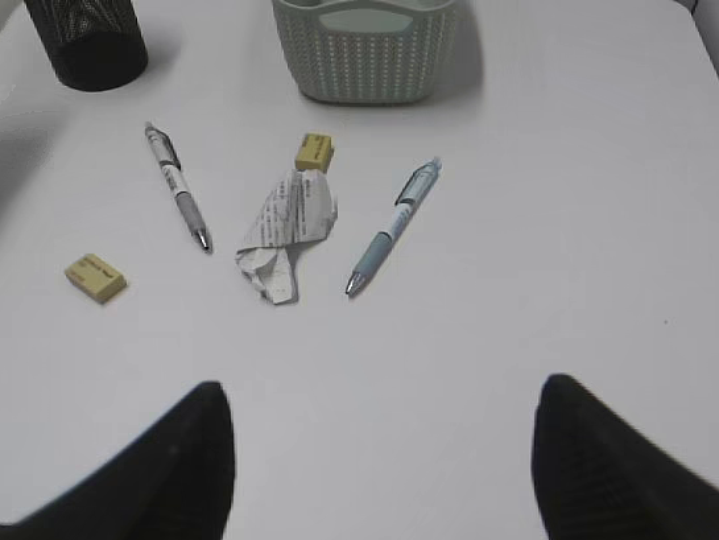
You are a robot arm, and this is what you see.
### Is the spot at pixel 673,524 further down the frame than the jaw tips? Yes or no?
Yes.

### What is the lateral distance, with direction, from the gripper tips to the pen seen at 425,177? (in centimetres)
right by 3.4

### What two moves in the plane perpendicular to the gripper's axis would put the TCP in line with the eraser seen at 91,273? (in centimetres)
left by 18.1 / down by 8.6

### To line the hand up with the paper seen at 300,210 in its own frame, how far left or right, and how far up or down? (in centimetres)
left by 5.3 / down by 5.5

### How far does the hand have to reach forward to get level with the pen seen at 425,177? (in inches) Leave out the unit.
14.5

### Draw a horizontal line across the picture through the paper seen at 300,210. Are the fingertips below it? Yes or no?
Yes.

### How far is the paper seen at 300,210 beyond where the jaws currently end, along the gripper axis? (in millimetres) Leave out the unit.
315

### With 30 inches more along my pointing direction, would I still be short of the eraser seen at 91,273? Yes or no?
No.

